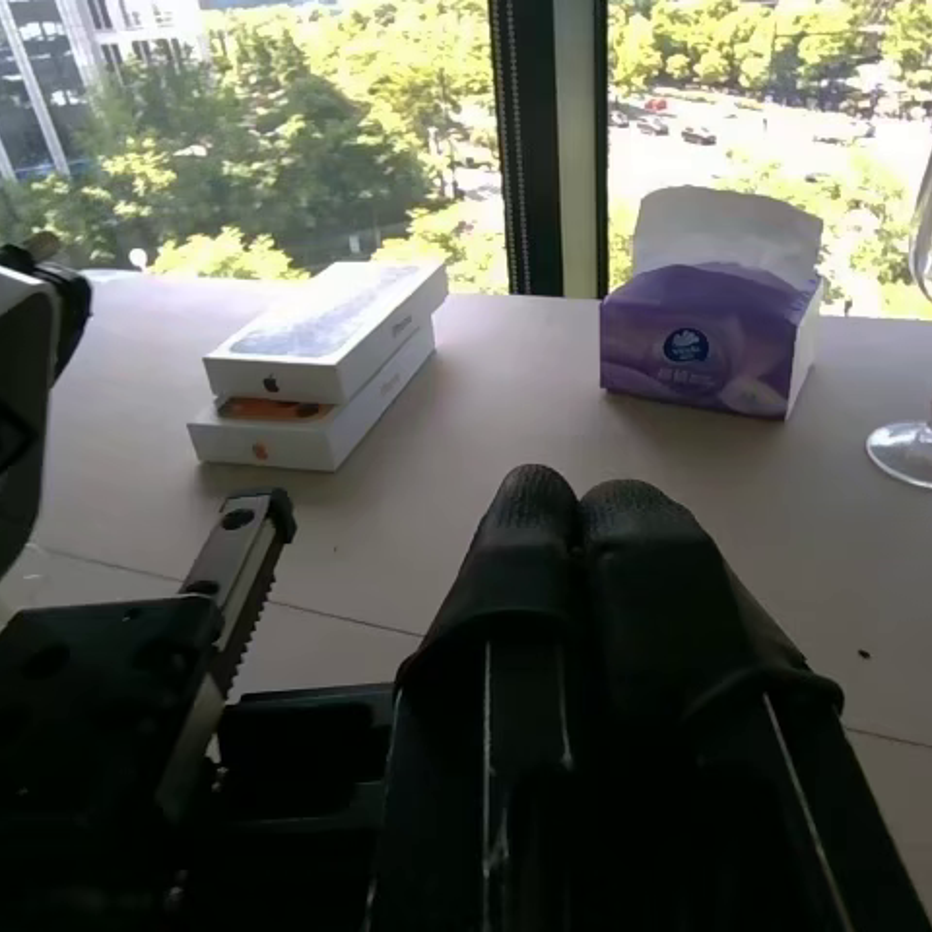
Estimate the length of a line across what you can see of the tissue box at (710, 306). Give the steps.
Physical size ≈ 12.2 cm
Opposite edges: (694, 407), (729, 191)
Size in the image = √((729 − 694)² + (407 − 191)²) = 219 px
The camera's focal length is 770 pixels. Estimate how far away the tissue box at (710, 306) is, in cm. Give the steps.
Depth = focal length × physical size / size in the image = 770 × 12.2 / 219 = 42.9 cm
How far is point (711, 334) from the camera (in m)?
0.418
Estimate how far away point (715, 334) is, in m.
0.418
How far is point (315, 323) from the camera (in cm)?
46.3
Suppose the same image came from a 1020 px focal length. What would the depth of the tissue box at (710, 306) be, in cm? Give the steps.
Depth = focal length × physical size / size in the image = 1020 × 12.2 / 219 = 56.8 cm
